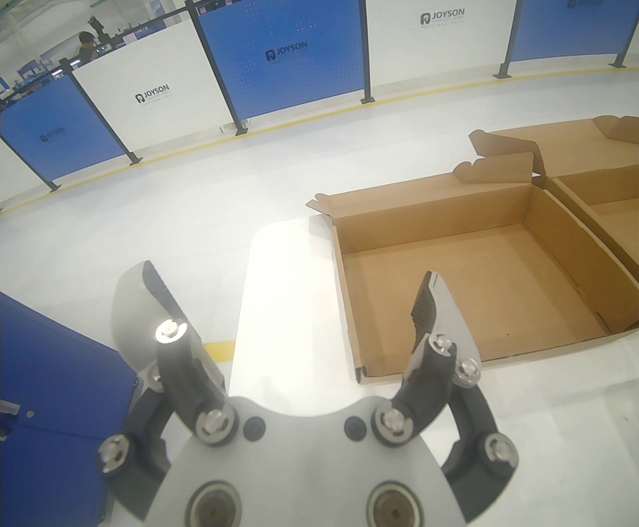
Q: I need to know which is nearer the camera, the surface at (68,319) or the surface at (502,190).
Options: the surface at (68,319) | the surface at (502,190)
A: the surface at (502,190)
Q: need distance the surface at (68,319) to the surface at (273,191)
Options: 4.63 m | 2.82 m | 1.72 m
A: 1.72 m
Q: How much distance separates the camera from the surface at (514,269)?
Options: 0.13 m | 0.33 m | 0.21 m
A: 0.33 m
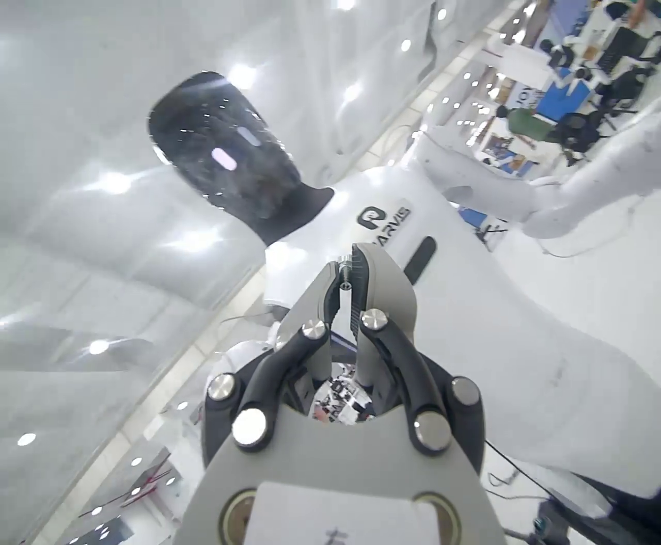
Q: I need to know which is nearer the camera, the surface at (591,426) or the surface at (180,367).
Options: the surface at (180,367) | the surface at (591,426)
A: the surface at (591,426)
Q: need distance the surface at (119,305) to the surface at (151,475)
Options: 5.84 m | 3.57 m | 9.55 m
A: 3.57 m
Q: How much distance separates the camera from the surface at (111,399)?
Options: 3.56 m | 7.72 m
A: 3.56 m
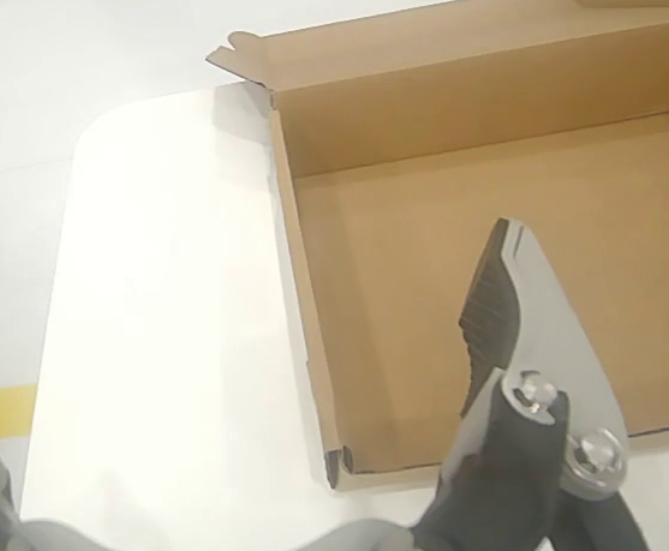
Q: I need to know which is nearer the camera, the surface at (234,213) or the surface at (4,324).
Options: the surface at (234,213) | the surface at (4,324)
A: the surface at (234,213)
Q: need distance the surface at (316,525) to the surface at (4,324)
Options: 1.92 m | 0.71 m | 0.43 m | 1.17 m
A: 1.17 m
Q: How much distance separates the camera from the surface at (413,250)?
Options: 0.08 m | 0.37 m | 0.17 m | 0.04 m
A: 0.37 m
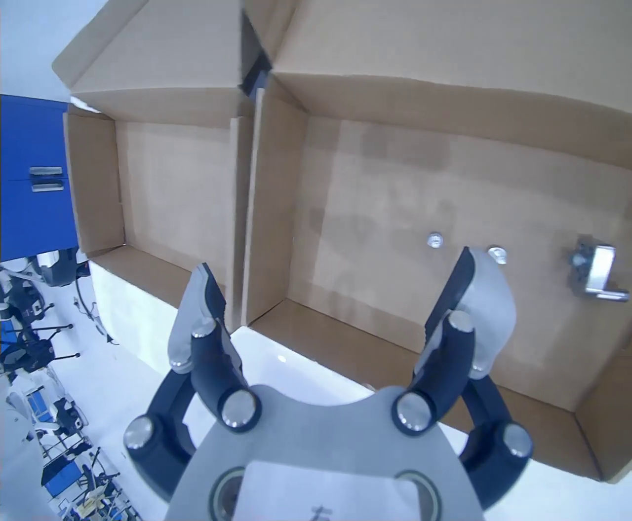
Q: I need to know which is nearer the camera, the surface at (385,302) or the surface at (471,201).
Options: the surface at (385,302) | the surface at (471,201)
A: the surface at (471,201)
Q: need distance the surface at (502,220) to the surface at (385,302)
Options: 0.91 m | 0.46 m | 0.23 m | 0.12 m
A: 0.12 m
Q: How much distance separates the camera from the surface at (276,96)?
Options: 0.17 m | 0.32 m | 0.09 m
A: 0.17 m
